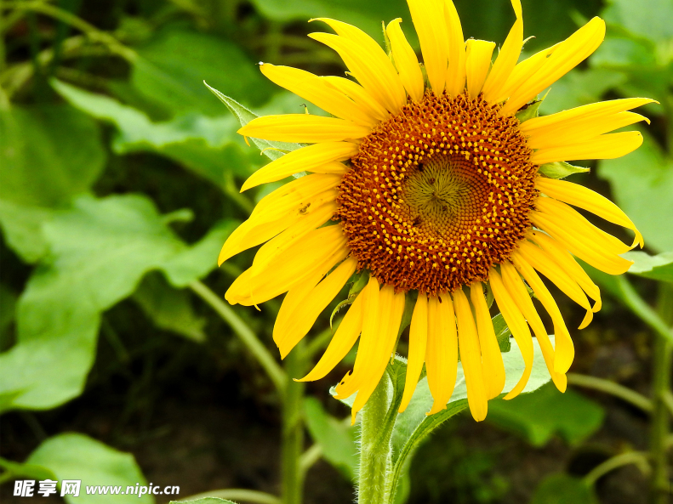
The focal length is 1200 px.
Question: In this picture, how far from the camera is the green stem near (x=242, y=333)? (in cm) Digits only.
Answer: 69.6

Question: How much distance separates the camera from the brown flower disc? (in cm) Digits only.
Answer: 45.6

Question: Report the depth value at point (x=294, y=238). (in cm) Digits only.
Answer: 43.1

